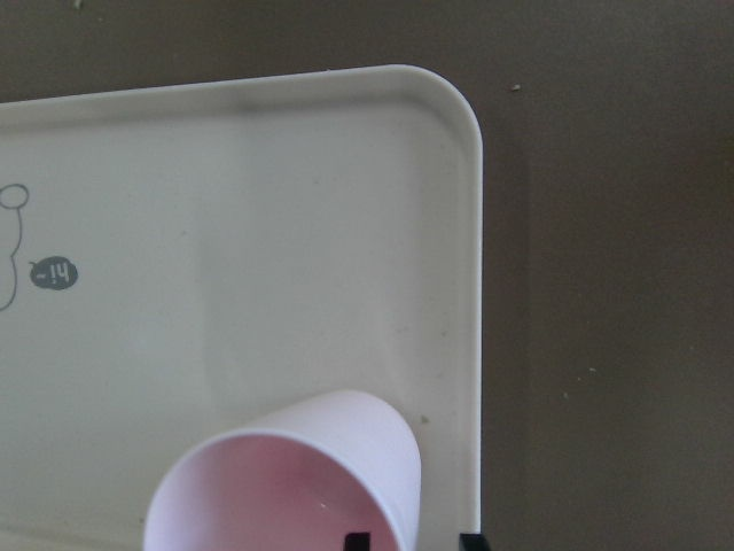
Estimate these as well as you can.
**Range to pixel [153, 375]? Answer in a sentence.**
Seen from the camera, pixel [153, 375] lies at a depth of 9.6 inches.

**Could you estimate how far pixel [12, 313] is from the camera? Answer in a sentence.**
The camera's distance to pixel [12, 313] comes out to 10.4 inches.

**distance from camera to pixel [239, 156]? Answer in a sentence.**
From where the picture was taken, pixel [239, 156] is about 9.0 inches away.

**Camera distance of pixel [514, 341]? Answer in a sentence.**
Pixel [514, 341] lies at roughly 8.0 inches from the camera.

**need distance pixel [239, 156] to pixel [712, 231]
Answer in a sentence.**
Taking depth into account, pixel [239, 156] and pixel [712, 231] are 7.3 inches apart.

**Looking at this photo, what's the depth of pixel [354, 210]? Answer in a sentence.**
The distance between the lens and pixel [354, 210] is 8.5 inches.

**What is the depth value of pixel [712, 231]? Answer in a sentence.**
Pixel [712, 231] lies at roughly 7.3 inches from the camera.

